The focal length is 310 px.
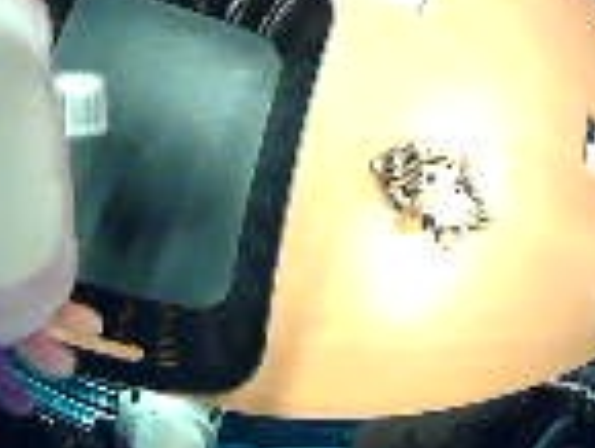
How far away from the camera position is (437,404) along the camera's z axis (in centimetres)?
51.1

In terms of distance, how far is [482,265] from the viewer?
1.610 ft

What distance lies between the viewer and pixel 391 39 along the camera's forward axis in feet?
1.233

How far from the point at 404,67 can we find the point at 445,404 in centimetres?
60.4

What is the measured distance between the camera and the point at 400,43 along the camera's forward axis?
380mm

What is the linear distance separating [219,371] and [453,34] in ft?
1.852

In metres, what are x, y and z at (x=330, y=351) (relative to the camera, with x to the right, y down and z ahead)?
(0.039, 0.176, 0.425)

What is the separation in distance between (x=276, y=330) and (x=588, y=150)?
34.89 inches

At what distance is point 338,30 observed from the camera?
1.155ft

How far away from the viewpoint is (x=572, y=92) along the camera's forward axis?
0.540m

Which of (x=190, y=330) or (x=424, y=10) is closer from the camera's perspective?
(x=190, y=330)

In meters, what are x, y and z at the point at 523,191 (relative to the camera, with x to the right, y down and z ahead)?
(0.439, -0.040, 0.505)

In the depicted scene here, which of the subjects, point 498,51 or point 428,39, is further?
point 498,51

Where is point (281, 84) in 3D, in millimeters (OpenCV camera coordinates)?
(-23, -153, 323)

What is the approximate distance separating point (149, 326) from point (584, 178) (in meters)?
0.961

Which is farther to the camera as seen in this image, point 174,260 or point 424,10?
point 424,10

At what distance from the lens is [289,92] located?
0.924 feet

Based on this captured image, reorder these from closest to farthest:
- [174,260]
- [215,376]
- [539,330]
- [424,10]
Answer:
[215,376] → [174,260] → [424,10] → [539,330]

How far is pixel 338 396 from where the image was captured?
0.441 m

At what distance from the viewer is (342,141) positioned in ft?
1.251

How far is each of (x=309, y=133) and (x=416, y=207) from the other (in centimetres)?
16.4

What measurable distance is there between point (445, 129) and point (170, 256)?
1.371 feet

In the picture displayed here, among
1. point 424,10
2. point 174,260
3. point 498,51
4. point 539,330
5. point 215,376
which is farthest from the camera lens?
point 539,330
